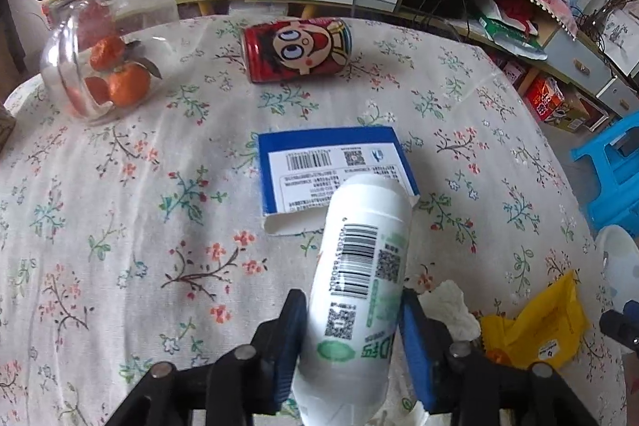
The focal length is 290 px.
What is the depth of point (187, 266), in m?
0.14
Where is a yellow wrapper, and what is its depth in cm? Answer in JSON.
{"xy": [548, 331], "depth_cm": 16.4}
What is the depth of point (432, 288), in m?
0.17
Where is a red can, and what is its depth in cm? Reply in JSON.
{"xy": [297, 48], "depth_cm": 18.0}
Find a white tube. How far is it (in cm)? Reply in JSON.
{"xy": [341, 373], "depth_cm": 8.9}
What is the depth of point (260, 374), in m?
0.07
